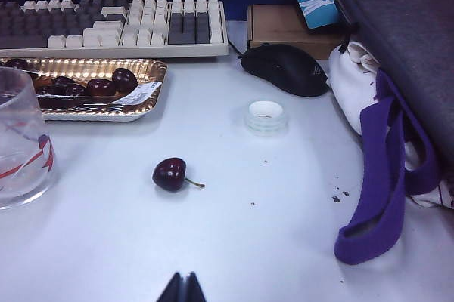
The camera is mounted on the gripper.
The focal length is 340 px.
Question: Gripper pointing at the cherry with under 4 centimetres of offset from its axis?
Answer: No

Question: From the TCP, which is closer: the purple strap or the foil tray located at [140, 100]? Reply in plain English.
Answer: Between the foil tray and the purple strap, the end-of-arm tool is nearest to the purple strap.

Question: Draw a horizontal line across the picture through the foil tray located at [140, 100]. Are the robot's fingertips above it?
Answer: No.

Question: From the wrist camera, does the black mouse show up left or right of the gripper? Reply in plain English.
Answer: To grasp the black mouse, the jaws have to slide right.

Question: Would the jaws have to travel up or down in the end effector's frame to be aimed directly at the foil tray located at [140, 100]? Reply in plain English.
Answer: For pointing at the foil tray located at [140, 100], the required vertical shift in the gripper's own frame is down.

